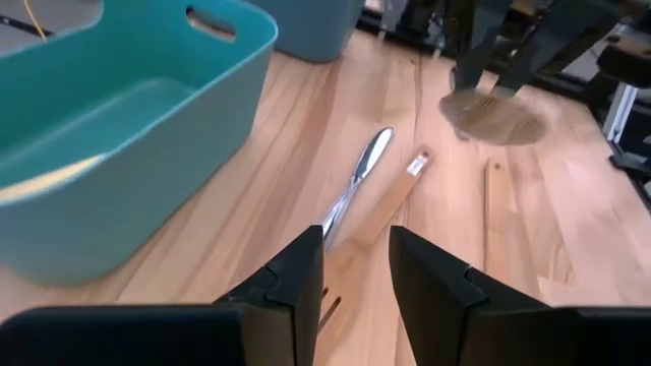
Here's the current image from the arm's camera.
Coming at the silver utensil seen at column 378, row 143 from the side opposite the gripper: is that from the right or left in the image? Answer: Right.
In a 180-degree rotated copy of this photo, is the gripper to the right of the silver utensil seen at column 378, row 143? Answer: Yes.
